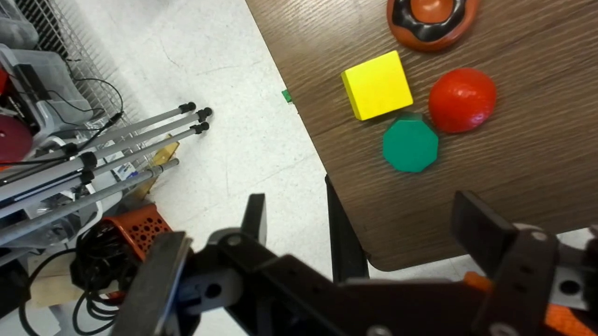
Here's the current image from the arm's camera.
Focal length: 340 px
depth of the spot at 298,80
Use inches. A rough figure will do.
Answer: 12 in
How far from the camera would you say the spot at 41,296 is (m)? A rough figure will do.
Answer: 1.02 m
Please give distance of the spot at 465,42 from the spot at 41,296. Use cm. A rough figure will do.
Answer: 127 cm
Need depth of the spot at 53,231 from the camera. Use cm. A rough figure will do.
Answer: 106 cm
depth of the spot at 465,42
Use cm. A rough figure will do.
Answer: 25 cm
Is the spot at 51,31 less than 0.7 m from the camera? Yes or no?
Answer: no
